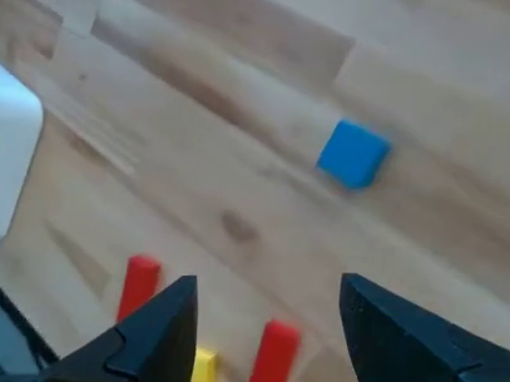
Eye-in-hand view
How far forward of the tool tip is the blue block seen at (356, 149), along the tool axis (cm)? roughly 14.1 cm
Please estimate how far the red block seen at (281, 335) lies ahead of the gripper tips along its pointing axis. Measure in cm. roughly 15.1 cm
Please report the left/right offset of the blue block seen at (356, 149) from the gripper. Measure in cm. right: 6.0 cm
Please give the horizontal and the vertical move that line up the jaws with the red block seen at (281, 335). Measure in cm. right: 2.3 cm, down: 12.4 cm
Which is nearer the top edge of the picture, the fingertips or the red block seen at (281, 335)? the fingertips
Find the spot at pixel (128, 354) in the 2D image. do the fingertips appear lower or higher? higher
